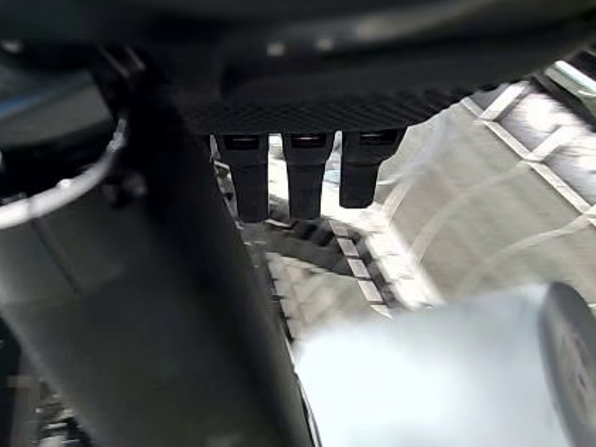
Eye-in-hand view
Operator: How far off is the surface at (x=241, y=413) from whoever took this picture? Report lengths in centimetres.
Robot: 6.3 cm
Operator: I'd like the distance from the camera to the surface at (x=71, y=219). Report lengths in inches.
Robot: 1.7 in
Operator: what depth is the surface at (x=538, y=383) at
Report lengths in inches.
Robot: 5.8 in
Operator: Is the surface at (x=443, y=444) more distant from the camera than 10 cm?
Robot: Yes
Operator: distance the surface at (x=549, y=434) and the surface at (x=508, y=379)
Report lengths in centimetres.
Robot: 2.0 cm
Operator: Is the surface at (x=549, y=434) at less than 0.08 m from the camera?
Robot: No
